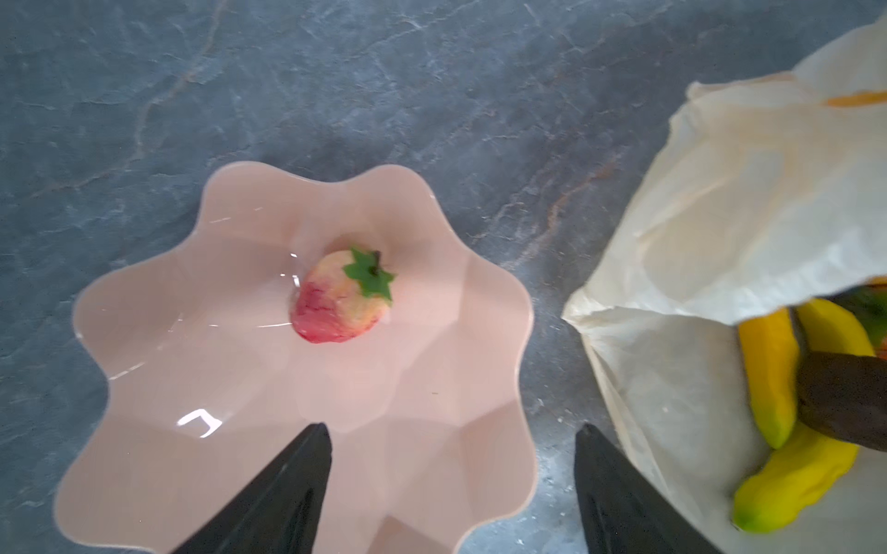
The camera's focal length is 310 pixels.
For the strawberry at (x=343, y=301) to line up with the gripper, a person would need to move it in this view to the right.
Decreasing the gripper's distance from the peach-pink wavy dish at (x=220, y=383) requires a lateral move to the left.
